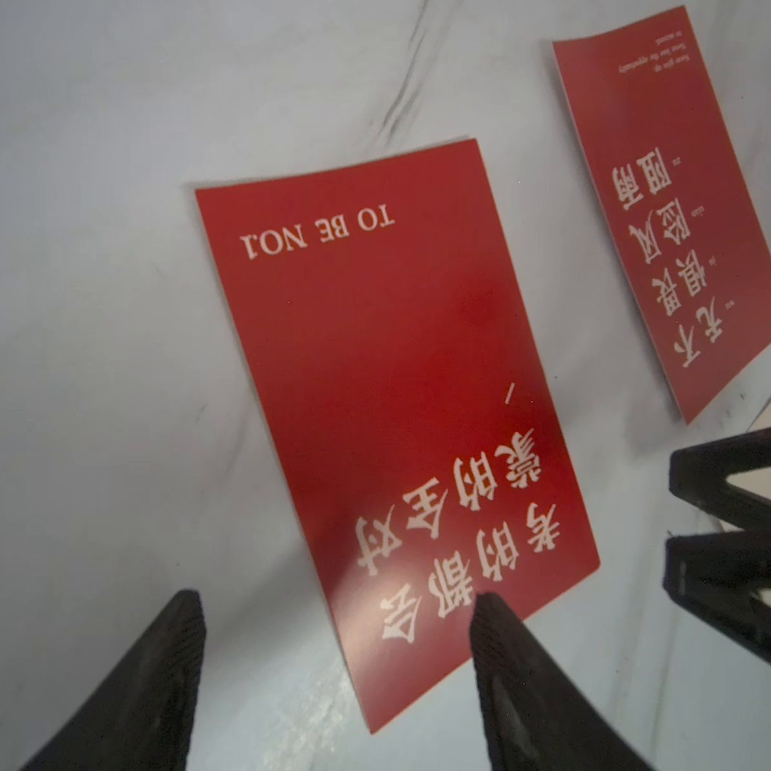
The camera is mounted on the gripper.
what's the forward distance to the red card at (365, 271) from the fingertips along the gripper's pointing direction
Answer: About 6.5 cm, forward only.
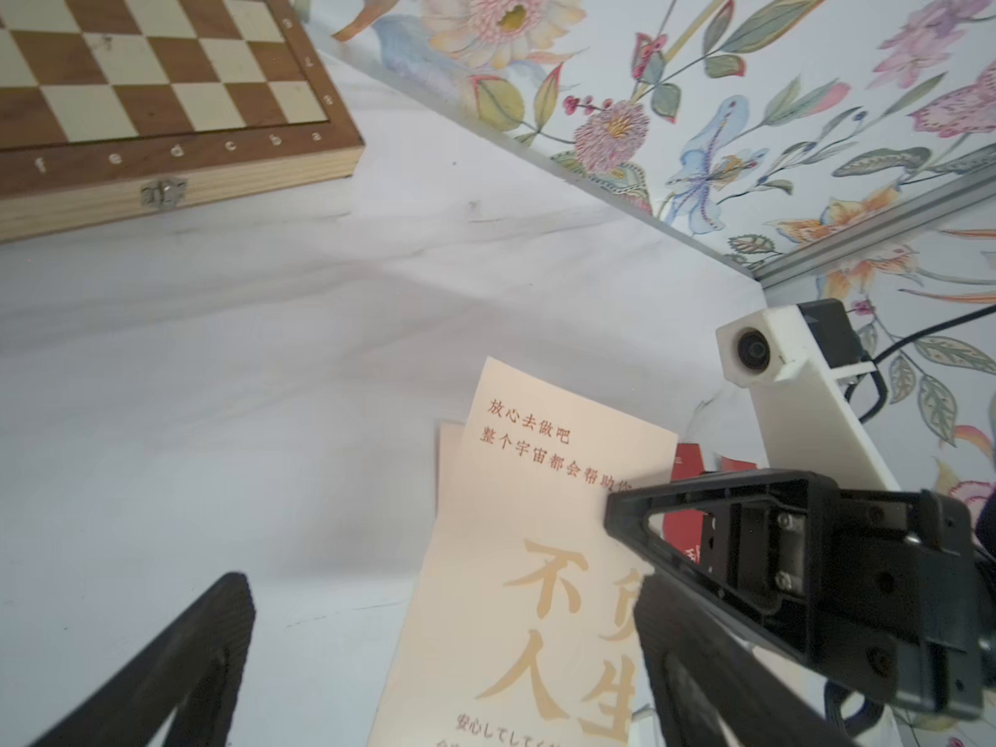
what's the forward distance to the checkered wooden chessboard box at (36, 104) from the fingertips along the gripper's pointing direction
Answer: About 13.9 cm, forward only.
